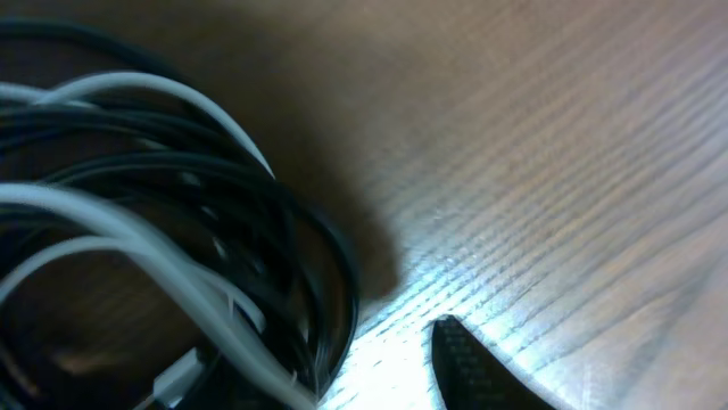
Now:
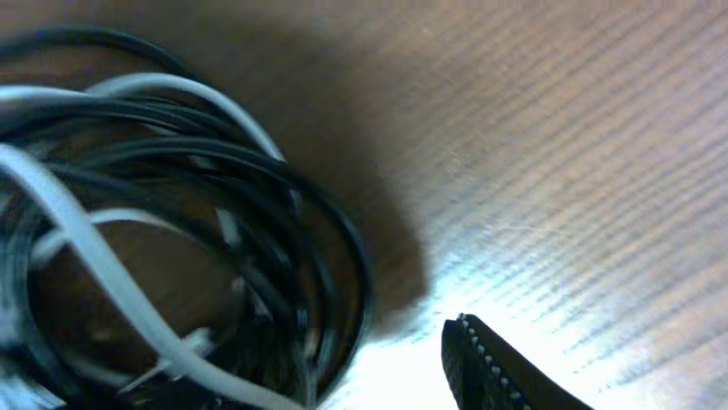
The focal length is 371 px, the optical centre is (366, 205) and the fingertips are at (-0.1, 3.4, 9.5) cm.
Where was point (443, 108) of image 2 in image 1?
[387, 92]
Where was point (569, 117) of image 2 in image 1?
[512, 102]
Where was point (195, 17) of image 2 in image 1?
out of view
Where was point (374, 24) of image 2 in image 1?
[311, 2]
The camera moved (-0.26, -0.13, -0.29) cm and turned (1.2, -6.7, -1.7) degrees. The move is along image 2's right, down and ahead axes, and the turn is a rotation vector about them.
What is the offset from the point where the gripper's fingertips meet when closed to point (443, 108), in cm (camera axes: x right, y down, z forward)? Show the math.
In image 1: (387, 92)
Lens distortion: small
With the camera's turn undone = (387, 92) rotated by (-1.2, 6.7, 1.7) degrees = (434, 100)
Parallax in x = 434 - 443 = -9 px, too small to triangulate
Depth by eye ≈ 10.6 cm
Right of the camera = (x - centre x) * depth / focal length = (443 - 366) * 10.6 / 371 = 2.2 cm
Down from the camera = (y - centre y) * depth / focal length = (108 - 205) * 10.6 / 371 = -2.8 cm
From the fingertips = (right, down, depth) - fingertips = (2.2, -2.8, 10.6) - (-0.1, 3.4, 9.5) = (2.3, -6.2, 1.1) cm
Is that point where the fingertips would close? no
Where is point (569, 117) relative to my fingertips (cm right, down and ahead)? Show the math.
In image 1: (512, 102)
Lens distortion: small
With the camera's turn undone = (512, 102) rotated by (-1.2, 6.7, 1.7) degrees = (567, 110)
Parallax in y = 110 - 117 = -7 px, too small to triangulate
Depth by eye ≈ 10.9 cm
Right of the camera = (x - centre x) * depth / focal length = (569 - 366) * 10.9 / 371 = 6.0 cm
Down from the camera = (y - centre y) * depth / focal length = (117 - 205) * 10.9 / 371 = -2.6 cm
From the fingertips = (right, down, depth) - fingertips = (6.0, -2.6, 10.9) - (-0.1, 3.4, 9.5) = (6.1, -6.0, 1.4) cm
Is that point where the fingertips would close? no
